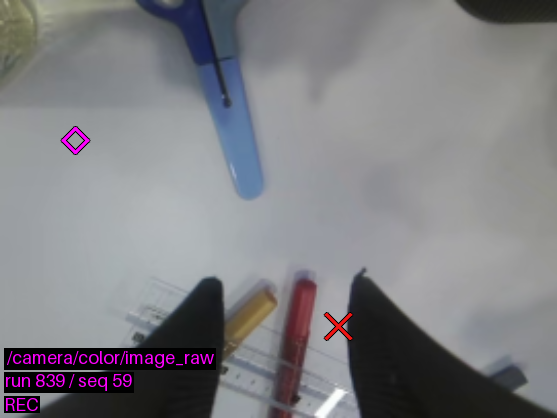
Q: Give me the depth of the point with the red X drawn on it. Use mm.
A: 259
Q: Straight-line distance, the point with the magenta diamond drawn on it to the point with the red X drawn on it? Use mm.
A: 177
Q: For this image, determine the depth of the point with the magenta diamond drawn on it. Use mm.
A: 197
